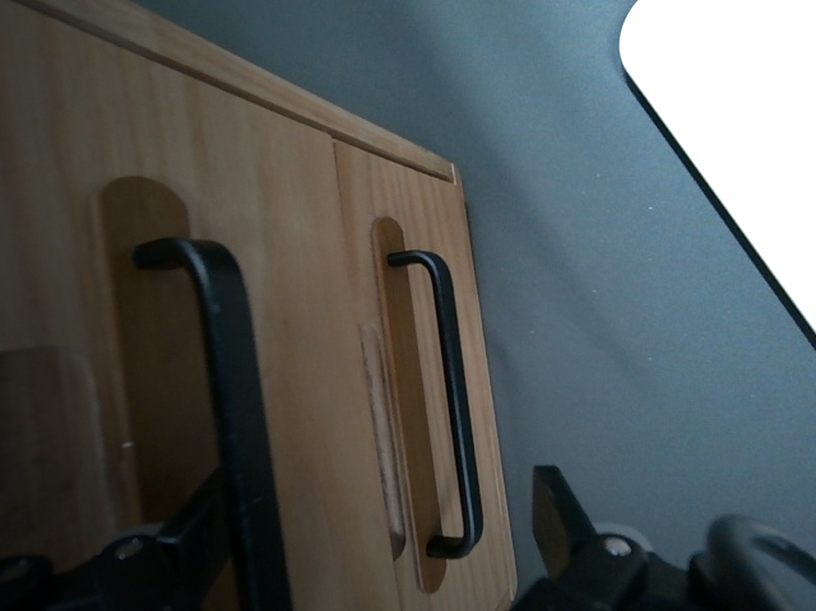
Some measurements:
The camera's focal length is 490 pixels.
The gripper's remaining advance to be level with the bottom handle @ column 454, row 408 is eleven centimetres.
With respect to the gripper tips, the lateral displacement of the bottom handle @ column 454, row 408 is three centimetres to the right.
